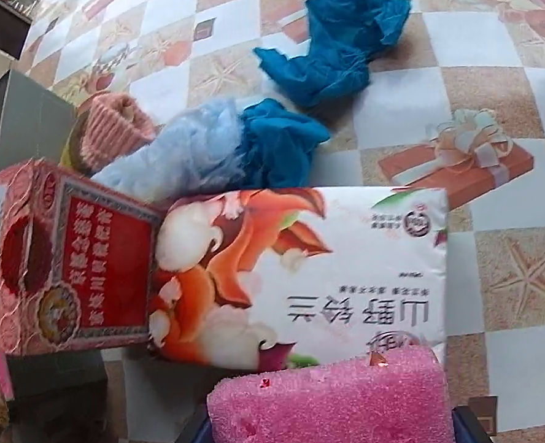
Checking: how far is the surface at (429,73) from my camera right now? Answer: 24.4cm.
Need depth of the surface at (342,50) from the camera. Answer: 24.9cm.
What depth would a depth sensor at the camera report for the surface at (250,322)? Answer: 17.3cm.
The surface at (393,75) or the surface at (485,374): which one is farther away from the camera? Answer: The surface at (393,75).
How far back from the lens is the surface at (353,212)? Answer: 17.2cm.
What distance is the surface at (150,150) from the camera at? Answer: 22.0cm.
